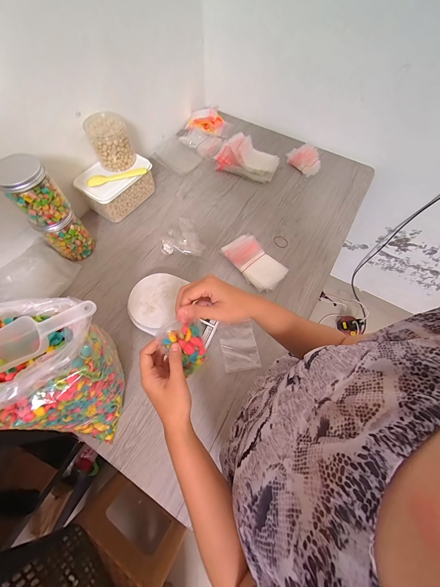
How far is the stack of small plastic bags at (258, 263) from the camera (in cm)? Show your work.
Edge pixels: (230, 242), (276, 286)
Actual size ≈ 16.8 cm
Apparent size = √((276 − 230)² + (286 − 242)²) = 64 px
Focal length ≈ 230 px
Distance = focal length × actual size ÷ apparent size = 230 × 16.8 ÷ 64 = 60.4 cm
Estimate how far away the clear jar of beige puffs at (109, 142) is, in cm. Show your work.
Edge pixels: (97, 112), (125, 170)
Actual size ≈ 16.6 cm
Apparent size = √((125 − 97)² + (170 − 112)²) = 64 px
Distance = focal length × actual size ÷ apparent size = 230 × 16.6 ÷ 64 = 59.7 cm
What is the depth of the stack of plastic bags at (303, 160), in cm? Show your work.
Edge pixels: (286, 161), (320, 161)
Actual size ≈ 11.3 cm
Apparent size = 320 − 286 = 34 px
Distance = focal length × actual size ÷ apparent size = 230 × 11.3 ÷ 34 = 76.4 cm
